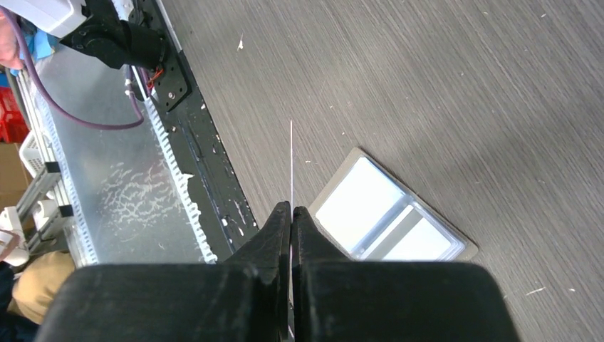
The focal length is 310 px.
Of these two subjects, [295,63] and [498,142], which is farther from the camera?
[295,63]

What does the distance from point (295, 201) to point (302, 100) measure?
126 mm

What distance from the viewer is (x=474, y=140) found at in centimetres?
28.6

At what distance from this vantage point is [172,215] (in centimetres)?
52.8

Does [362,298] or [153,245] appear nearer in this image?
[362,298]

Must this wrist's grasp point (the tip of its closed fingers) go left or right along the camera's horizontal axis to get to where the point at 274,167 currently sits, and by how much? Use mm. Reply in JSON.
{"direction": "left", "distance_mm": 29}

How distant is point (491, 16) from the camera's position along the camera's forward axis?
27.1cm

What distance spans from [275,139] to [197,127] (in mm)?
151

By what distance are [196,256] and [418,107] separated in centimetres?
40.1

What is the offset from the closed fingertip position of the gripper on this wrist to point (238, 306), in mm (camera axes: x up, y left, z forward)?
(2, 4, -113)

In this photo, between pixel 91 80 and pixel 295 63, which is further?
pixel 91 80

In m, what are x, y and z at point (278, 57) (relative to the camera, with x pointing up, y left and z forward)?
(0.150, 0.026, 0.394)

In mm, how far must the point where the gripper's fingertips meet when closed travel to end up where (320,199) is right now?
224

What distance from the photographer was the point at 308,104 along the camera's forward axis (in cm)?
37.6

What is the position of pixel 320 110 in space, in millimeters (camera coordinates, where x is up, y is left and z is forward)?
(76, -26, 368)

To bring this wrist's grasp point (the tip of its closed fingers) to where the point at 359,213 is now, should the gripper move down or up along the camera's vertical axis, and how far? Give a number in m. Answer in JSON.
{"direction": "down", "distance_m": 0.024}

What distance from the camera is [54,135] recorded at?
749 mm

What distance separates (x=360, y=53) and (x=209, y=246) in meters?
0.355

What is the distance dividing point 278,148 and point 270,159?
0.79 inches

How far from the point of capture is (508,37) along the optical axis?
0.874 feet

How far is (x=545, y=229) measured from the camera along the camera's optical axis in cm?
26.3

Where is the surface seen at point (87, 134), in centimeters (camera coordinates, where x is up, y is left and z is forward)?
(8.8, 45.4, 65.9)

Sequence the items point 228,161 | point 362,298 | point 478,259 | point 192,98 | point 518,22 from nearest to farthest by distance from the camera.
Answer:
point 362,298, point 518,22, point 478,259, point 228,161, point 192,98

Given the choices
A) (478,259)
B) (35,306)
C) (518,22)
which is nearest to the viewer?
(518,22)

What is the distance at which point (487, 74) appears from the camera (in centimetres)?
27.6

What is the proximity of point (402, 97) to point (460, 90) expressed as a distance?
54 millimetres

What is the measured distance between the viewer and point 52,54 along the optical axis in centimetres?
72.3
